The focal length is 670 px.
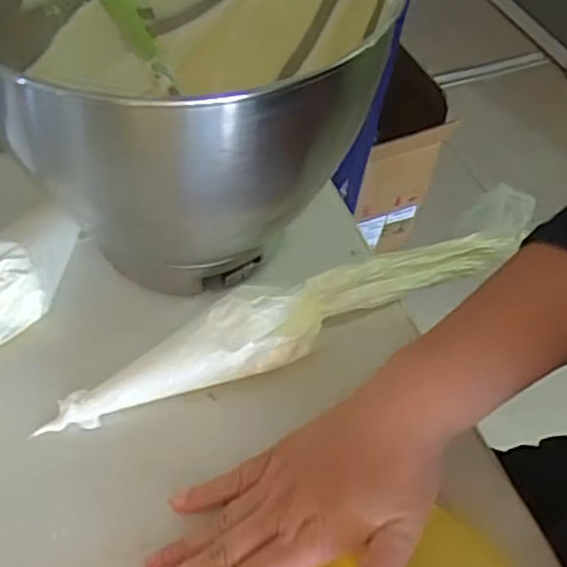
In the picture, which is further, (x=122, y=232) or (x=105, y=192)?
(x=122, y=232)

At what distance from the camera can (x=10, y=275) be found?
43.0 centimetres

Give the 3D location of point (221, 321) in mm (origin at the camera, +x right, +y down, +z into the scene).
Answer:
(-39, 24, 421)

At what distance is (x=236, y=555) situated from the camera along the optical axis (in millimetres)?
362

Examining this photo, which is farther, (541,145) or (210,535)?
(541,145)

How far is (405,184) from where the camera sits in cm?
141.8

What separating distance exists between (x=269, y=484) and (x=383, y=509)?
0.207 ft

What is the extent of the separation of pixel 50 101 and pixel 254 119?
8.9 centimetres

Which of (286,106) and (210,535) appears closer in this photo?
(286,106)

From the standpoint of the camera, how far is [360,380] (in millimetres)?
466

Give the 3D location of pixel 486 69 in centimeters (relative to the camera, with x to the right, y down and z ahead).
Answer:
(66.2, -70.1, 220.1)

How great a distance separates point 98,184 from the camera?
0.335m

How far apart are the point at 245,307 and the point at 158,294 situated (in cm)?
8.5

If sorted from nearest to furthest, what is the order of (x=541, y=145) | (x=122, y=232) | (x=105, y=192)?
1. (x=105, y=192)
2. (x=122, y=232)
3. (x=541, y=145)

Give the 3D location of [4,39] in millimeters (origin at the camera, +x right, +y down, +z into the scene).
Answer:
(-177, -154, 408)

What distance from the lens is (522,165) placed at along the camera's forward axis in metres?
1.916

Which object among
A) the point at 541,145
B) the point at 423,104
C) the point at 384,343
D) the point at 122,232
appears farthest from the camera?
the point at 541,145

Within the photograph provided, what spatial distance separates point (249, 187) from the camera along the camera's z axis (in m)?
0.348

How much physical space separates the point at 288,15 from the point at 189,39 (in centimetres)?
7.6

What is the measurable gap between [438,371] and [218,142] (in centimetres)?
17.0

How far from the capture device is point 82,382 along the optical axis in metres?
0.441

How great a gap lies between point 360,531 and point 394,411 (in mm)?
61

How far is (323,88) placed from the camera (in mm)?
304
